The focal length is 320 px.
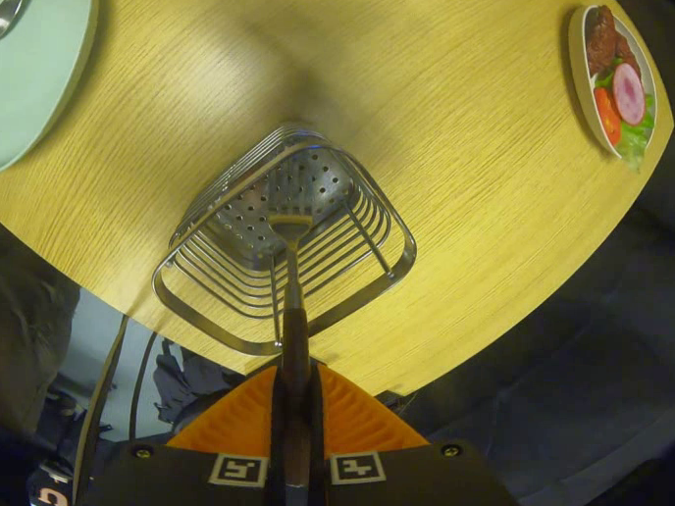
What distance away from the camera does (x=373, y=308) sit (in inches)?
11.13

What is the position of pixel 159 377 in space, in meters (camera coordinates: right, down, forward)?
(-0.466, 0.391, 0.709)

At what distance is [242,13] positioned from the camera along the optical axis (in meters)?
0.137

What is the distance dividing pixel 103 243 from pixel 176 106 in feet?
0.429

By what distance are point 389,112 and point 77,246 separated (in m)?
0.260

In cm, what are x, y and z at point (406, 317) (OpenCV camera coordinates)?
(6.7, 7.0, 29.9)

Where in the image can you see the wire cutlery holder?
[275,247]

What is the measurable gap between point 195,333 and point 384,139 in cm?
24.1

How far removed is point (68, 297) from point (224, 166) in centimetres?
35.7

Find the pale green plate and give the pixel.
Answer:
[13, 71]

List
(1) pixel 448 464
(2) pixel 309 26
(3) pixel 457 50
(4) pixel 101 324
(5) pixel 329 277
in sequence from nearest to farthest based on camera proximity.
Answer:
(1) pixel 448 464 < (2) pixel 309 26 < (3) pixel 457 50 < (5) pixel 329 277 < (4) pixel 101 324

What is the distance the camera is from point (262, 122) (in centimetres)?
18.0

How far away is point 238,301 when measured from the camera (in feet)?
0.812

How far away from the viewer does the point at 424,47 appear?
170mm

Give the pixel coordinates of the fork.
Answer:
(292,291)

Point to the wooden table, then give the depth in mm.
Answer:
[410,95], 188 mm

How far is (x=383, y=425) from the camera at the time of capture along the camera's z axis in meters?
0.091

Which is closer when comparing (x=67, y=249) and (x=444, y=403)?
(x=67, y=249)

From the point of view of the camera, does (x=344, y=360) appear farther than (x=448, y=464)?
Yes

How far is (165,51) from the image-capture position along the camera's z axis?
0.456 ft

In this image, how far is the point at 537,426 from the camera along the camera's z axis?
449mm
